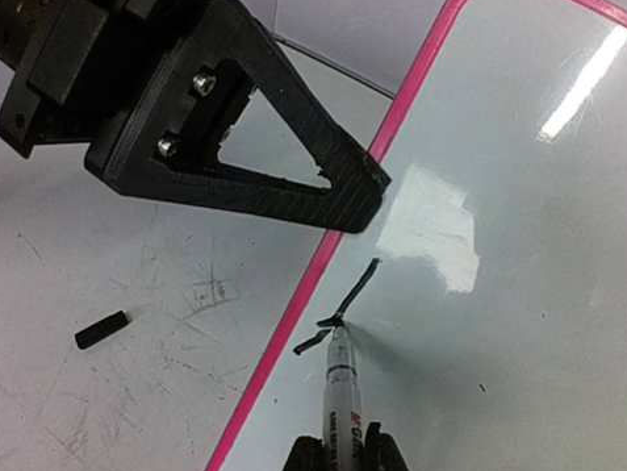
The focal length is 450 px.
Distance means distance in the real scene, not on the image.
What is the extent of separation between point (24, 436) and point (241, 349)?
17.0cm

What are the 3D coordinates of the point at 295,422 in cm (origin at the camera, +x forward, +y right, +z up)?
(14.7, -0.7, -6.4)

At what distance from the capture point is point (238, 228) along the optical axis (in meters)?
0.40

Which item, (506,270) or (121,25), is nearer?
(121,25)

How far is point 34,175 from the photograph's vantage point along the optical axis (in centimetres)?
40.9

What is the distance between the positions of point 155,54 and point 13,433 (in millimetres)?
274

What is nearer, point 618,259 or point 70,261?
point 618,259

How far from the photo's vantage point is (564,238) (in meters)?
0.12

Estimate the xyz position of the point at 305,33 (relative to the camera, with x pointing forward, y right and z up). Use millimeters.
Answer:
(672, -15, 320)

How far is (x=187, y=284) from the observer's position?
1.141 feet

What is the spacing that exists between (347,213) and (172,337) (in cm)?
22.7

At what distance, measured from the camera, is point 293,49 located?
698 mm

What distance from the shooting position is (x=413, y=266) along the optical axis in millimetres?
138

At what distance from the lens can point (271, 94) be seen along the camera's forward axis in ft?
0.41

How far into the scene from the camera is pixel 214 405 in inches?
11.18

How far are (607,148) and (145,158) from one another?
0.439 ft

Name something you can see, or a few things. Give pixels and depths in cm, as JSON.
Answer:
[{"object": "marker", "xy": [343, 397], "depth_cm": 10.0}]

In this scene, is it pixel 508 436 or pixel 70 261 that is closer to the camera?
pixel 508 436
